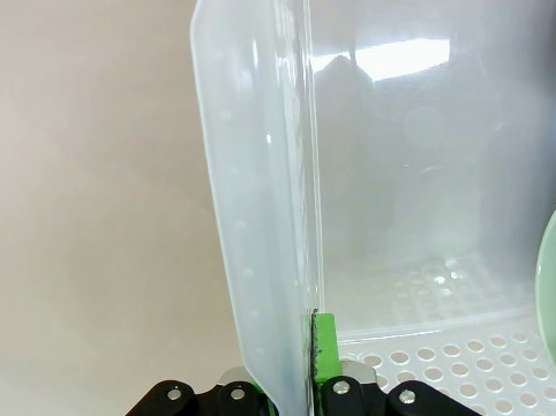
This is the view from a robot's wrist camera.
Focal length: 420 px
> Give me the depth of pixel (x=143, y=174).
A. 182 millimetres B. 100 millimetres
A
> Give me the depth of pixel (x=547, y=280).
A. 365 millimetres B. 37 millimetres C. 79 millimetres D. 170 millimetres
D
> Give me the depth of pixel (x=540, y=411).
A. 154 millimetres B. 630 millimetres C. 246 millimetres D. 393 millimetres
A
